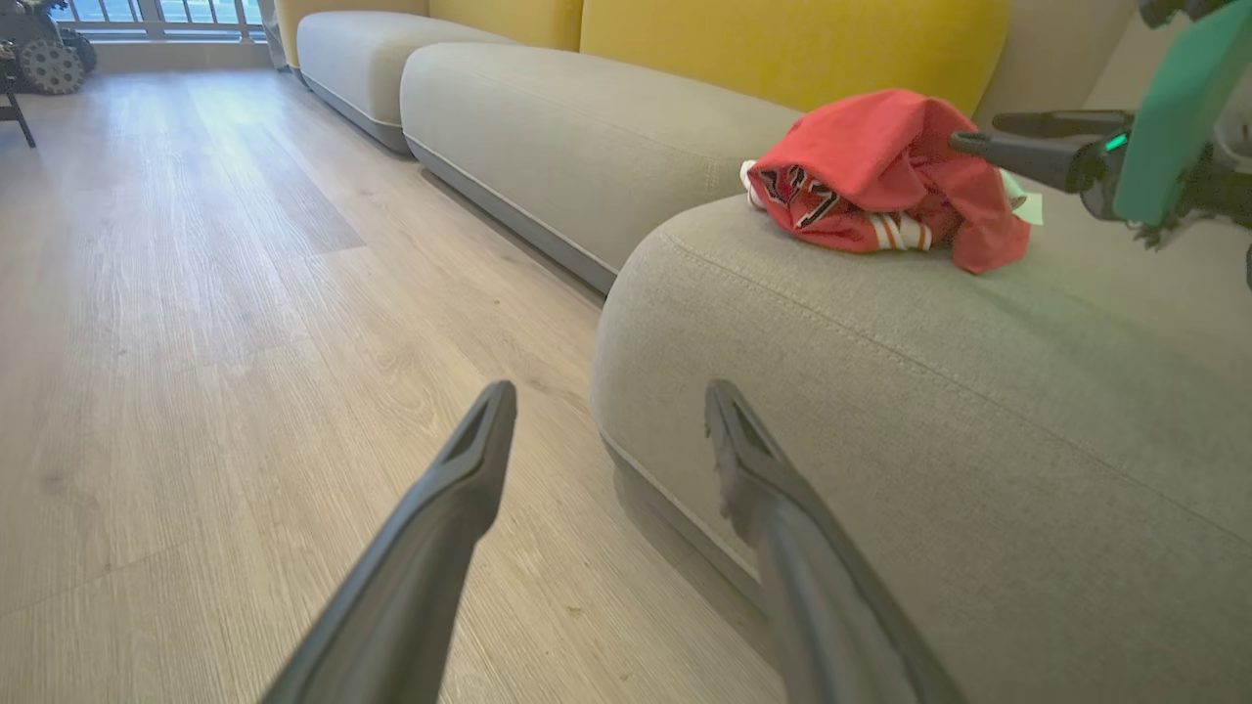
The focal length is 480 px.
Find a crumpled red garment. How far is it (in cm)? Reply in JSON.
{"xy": [880, 166], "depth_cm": 31.2}
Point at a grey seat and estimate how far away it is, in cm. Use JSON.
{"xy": [928, 392], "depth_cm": 27.4}
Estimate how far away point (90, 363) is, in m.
0.65
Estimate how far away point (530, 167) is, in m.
0.94
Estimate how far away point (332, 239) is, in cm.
104.0
